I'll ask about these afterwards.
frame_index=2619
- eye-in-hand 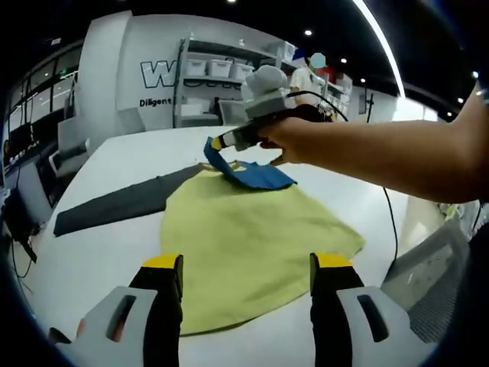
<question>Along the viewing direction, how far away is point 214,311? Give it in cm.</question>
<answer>I'd say 14.0 centimetres.</answer>
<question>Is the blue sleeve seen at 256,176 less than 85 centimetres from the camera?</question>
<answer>yes</answer>
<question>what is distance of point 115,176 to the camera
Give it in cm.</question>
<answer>Roughly 35.9 centimetres from the viewpoint.</answer>
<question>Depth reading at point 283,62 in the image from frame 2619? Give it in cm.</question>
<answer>About 219.5 centimetres from the camera.</answer>
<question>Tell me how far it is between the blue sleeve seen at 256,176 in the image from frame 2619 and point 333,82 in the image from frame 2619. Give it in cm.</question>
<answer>Approximately 520.4 centimetres.</answer>
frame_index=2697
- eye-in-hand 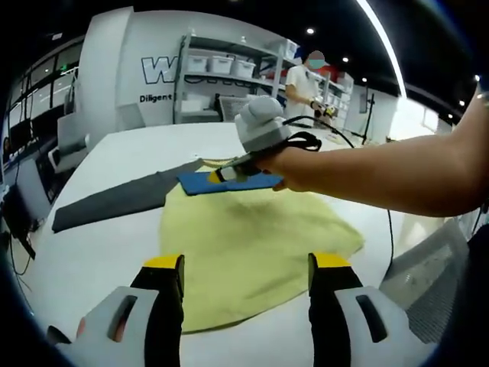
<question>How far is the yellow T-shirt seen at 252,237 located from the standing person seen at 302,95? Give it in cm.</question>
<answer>I'd say 154.9 centimetres.</answer>
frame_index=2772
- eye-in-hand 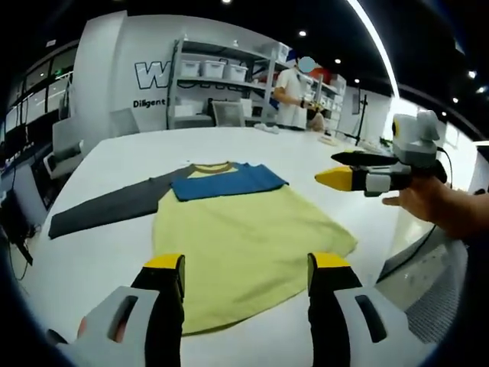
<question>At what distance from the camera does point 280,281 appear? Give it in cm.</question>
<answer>Roughly 19.2 centimetres.</answer>
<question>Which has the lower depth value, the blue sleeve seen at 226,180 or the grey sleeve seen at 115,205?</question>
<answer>The grey sleeve is closest.</answer>
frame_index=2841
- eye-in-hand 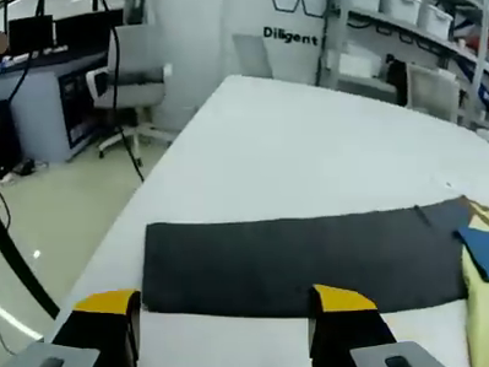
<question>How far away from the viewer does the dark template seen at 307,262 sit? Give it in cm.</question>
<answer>The camera is 21.2 centimetres from the dark template seen at 307,262.</answer>
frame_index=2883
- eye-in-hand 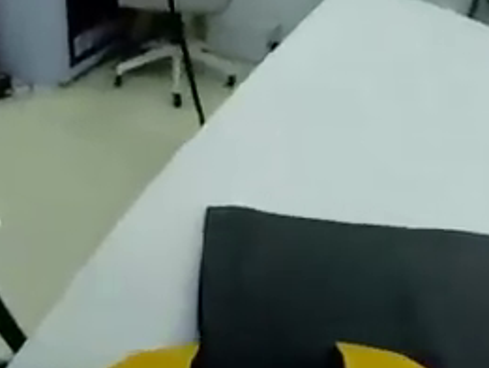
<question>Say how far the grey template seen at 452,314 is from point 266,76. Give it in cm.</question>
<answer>My estimate is 23.1 centimetres.</answer>
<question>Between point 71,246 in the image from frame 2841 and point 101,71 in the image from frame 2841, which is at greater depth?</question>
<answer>Point 101,71 in the image from frame 2841 is deeper.</answer>
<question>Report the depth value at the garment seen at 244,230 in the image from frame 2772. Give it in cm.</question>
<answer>The depth is 27.8 centimetres.</answer>
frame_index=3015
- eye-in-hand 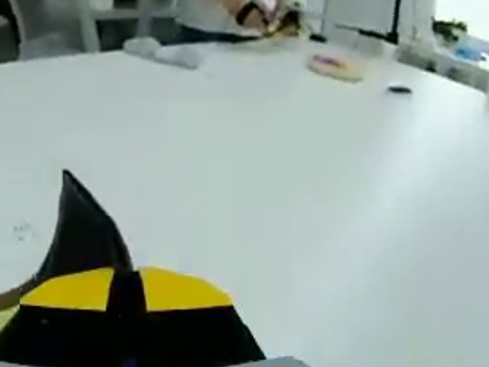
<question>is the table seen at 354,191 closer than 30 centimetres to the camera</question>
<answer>no</answer>
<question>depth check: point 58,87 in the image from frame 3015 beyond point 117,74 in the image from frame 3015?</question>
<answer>no</answer>
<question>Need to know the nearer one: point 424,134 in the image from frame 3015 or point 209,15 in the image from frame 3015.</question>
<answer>It's point 424,134 in the image from frame 3015.</answer>
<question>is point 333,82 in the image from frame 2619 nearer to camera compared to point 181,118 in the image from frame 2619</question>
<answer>no</answer>
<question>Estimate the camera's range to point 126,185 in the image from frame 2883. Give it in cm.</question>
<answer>Approximately 132.3 centimetres.</answer>
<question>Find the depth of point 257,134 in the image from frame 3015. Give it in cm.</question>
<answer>The depth is 63.3 centimetres.</answer>
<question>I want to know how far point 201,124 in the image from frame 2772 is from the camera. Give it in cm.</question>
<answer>Maybe 247.1 centimetres.</answer>
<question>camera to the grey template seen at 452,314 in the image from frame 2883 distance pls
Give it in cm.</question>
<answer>15.1 centimetres or so.</answer>
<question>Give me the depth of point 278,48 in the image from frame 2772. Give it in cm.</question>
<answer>Maybe 212.9 centimetres.</answer>
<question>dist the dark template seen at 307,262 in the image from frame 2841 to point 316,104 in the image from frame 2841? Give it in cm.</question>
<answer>Somewhere around 53.6 centimetres.</answer>
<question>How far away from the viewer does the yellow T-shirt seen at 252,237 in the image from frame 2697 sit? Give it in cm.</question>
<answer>It's 25.1 centimetres away.</answer>
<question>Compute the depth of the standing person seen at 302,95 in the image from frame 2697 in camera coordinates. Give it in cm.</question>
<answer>136.7 centimetres from the camera.</answer>
